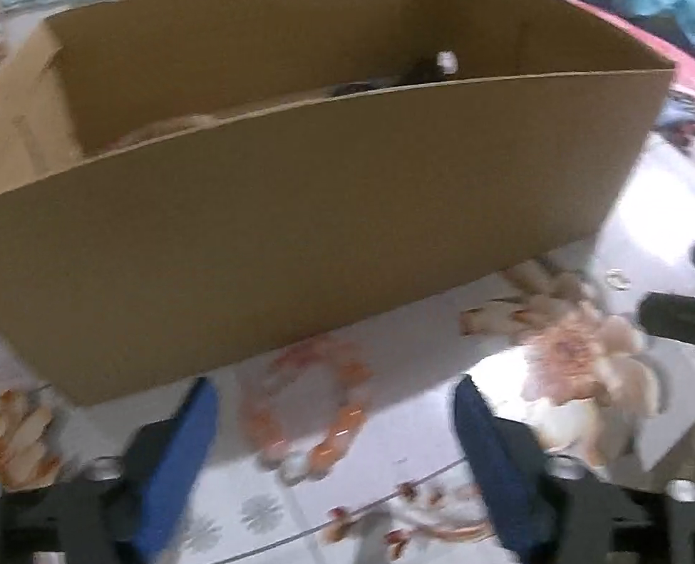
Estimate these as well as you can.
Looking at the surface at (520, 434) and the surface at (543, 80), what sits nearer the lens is the surface at (520, 434).
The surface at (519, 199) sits 0.164 m from the camera.
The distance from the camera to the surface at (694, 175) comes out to 0.242 m.
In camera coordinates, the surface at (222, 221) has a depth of 0.115 m.
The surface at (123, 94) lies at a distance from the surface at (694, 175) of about 0.419 m.
